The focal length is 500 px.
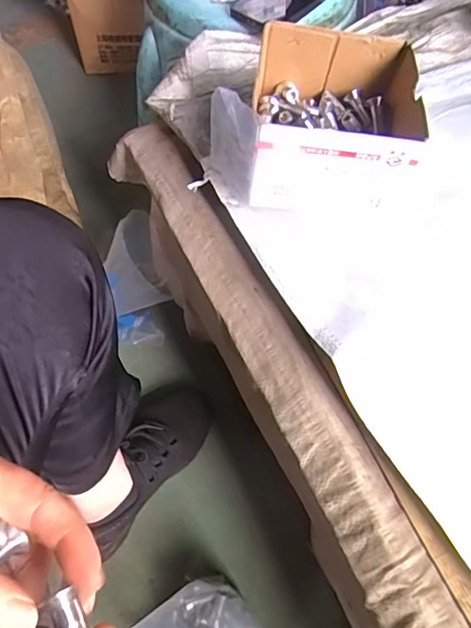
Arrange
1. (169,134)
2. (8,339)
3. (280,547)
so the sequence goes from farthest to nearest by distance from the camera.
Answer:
(280,547) → (169,134) → (8,339)

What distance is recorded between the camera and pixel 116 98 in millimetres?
985

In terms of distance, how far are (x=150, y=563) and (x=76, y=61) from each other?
98.5cm

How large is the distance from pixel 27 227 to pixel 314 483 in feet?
0.907

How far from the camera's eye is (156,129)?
0.527 metres

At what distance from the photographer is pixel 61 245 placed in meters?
0.340

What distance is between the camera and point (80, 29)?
97.9 centimetres

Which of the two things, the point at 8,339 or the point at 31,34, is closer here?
the point at 8,339

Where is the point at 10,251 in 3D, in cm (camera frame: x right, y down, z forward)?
(-14.4, -4.0, 32.0)

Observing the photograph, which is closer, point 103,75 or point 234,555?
point 234,555

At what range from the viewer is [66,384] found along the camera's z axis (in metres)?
0.356

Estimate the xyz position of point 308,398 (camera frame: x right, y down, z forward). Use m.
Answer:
(0.056, 0.065, 0.387)

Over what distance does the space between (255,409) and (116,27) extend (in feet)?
2.560

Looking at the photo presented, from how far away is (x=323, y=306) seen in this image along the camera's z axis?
0.390 m

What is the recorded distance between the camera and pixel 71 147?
100.0cm

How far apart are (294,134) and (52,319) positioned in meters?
0.215

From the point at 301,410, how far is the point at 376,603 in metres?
0.141

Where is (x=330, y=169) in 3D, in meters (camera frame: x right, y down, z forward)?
(0.074, -0.112, 0.388)

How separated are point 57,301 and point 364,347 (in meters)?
0.219

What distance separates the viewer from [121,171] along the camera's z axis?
600 mm

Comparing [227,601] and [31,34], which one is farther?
[31,34]

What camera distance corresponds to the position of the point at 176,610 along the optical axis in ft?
1.763

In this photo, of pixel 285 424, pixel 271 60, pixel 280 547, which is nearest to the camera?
pixel 285 424
